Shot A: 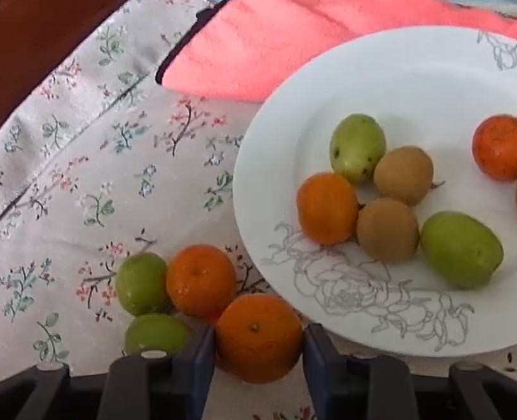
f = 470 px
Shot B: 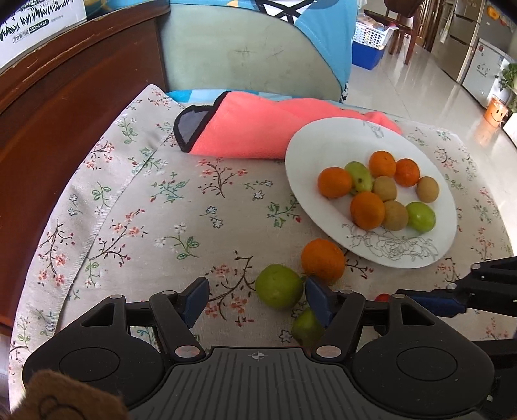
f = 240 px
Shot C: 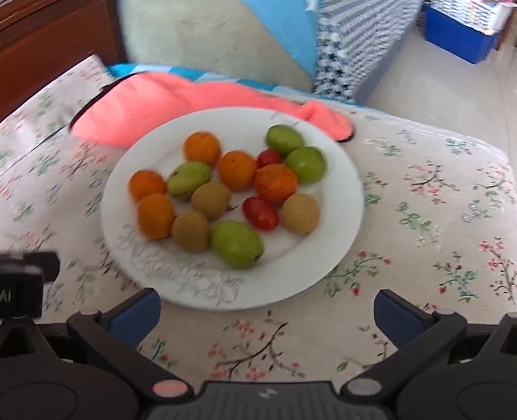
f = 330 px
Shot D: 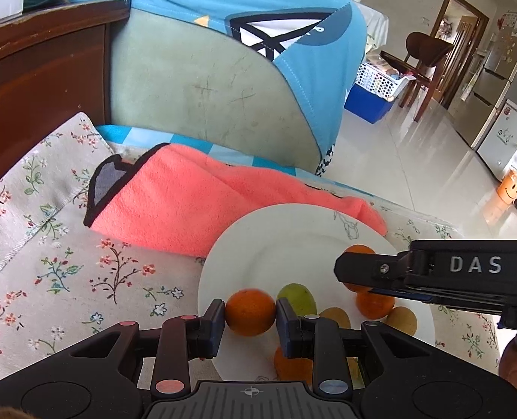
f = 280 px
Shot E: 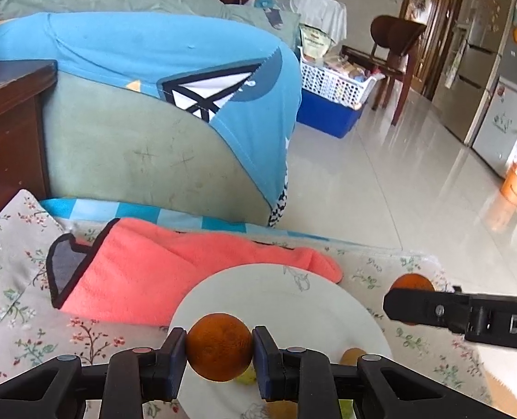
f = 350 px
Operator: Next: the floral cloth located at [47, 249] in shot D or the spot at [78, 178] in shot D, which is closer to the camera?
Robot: The floral cloth located at [47, 249] in shot D
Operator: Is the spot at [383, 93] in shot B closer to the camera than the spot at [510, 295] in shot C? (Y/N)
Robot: N
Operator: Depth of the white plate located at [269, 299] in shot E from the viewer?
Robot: 0.327 meters
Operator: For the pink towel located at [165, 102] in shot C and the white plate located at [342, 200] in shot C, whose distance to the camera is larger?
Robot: The pink towel
